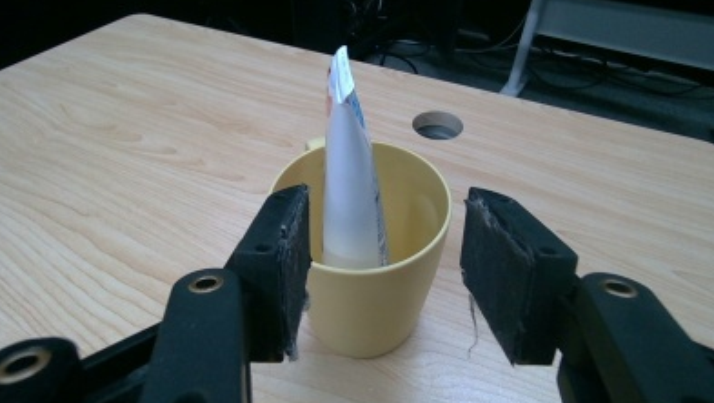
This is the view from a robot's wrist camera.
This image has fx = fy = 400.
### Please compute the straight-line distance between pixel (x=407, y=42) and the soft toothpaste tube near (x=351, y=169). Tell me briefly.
They're about 76.0 in apart.

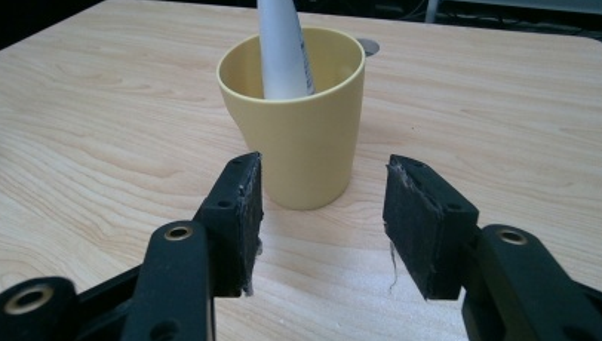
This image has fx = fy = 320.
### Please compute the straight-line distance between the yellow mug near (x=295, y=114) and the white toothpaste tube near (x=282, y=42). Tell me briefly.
They're about 1.5 in apart.

